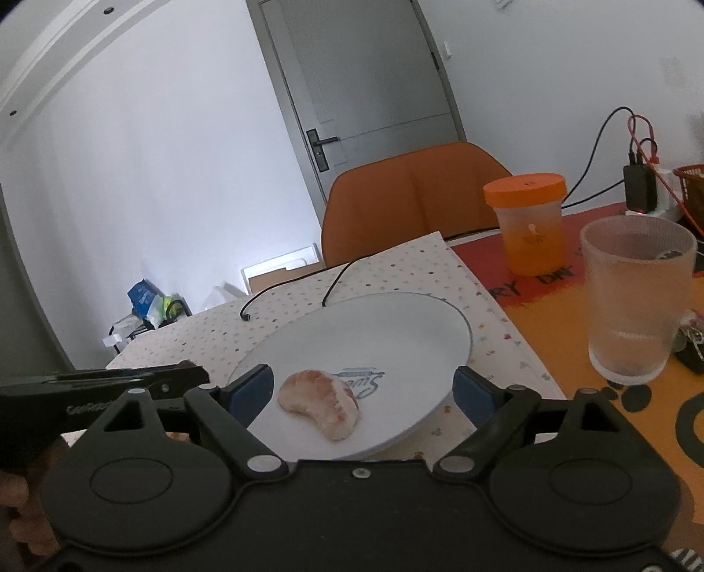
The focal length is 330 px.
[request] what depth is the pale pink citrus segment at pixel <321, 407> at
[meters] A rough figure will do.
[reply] It's 0.23m away.
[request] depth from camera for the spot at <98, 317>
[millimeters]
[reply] It's about 1898mm away.
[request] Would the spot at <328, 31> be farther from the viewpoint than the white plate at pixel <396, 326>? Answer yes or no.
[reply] yes
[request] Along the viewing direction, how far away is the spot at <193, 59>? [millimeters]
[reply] It's roughly 1324mm from the lens.
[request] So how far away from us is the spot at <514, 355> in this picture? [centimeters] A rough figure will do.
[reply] Around 23cm.
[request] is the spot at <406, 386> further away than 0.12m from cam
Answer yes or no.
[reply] yes
